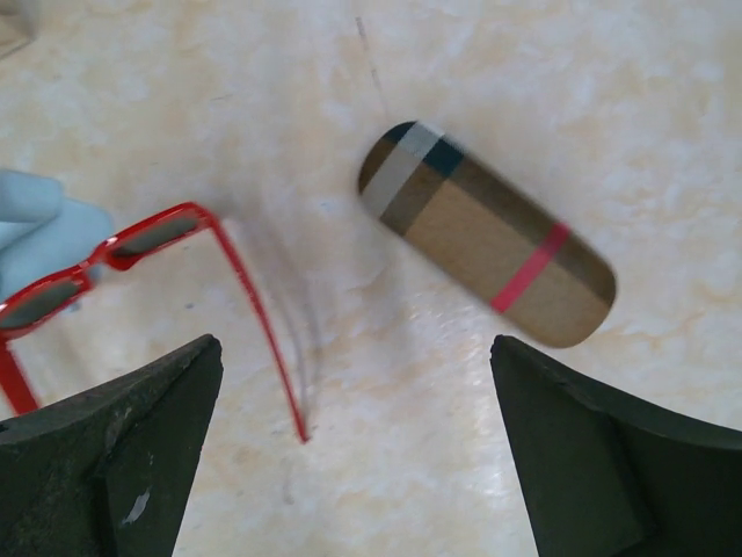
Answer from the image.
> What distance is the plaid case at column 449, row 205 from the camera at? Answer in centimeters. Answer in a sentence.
The plaid case at column 449, row 205 sits about 24.0 cm away.
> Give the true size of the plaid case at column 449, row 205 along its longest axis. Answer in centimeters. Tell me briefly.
About 15.7 cm, I think.
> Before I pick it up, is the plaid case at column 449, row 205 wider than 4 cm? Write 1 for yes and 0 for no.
1
